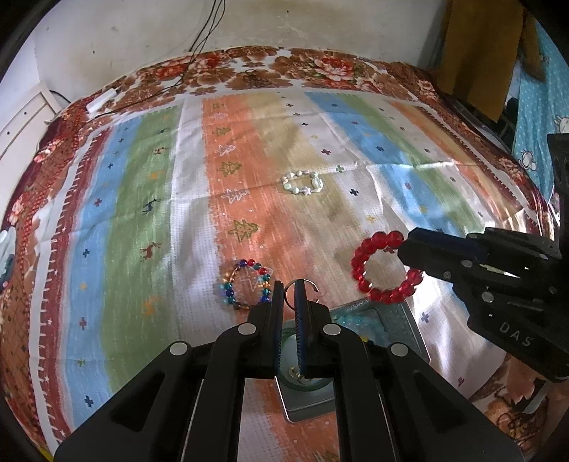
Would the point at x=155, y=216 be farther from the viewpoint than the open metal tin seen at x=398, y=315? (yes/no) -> yes
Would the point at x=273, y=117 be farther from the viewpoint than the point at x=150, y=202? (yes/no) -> yes
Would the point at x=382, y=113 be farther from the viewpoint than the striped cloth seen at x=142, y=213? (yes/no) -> yes
